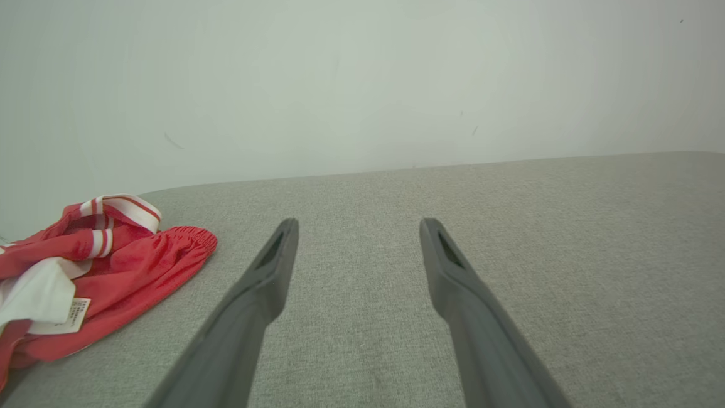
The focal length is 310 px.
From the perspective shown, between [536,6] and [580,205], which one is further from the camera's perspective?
[536,6]

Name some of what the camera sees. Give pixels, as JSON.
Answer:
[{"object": "garment", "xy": [80, 280]}]

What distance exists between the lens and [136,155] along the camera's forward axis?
546mm

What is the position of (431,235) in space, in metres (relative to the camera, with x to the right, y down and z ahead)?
(0.021, 0.010, 0.097)

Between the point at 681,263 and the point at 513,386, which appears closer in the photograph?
the point at 513,386

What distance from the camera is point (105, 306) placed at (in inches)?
8.38

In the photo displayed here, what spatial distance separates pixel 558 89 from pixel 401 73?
29.7cm

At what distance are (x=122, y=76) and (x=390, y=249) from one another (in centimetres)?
53.3

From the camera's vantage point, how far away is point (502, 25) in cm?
50.1

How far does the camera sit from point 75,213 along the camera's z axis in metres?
0.23

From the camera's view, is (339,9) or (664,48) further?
(664,48)

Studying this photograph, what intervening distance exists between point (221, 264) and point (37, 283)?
121 mm

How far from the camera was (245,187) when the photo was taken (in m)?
0.41

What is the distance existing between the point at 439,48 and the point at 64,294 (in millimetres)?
559

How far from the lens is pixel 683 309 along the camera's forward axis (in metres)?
0.21

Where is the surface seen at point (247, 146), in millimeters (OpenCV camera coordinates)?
(-214, -106, 560)

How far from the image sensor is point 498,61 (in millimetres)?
529

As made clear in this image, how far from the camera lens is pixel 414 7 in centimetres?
47.6
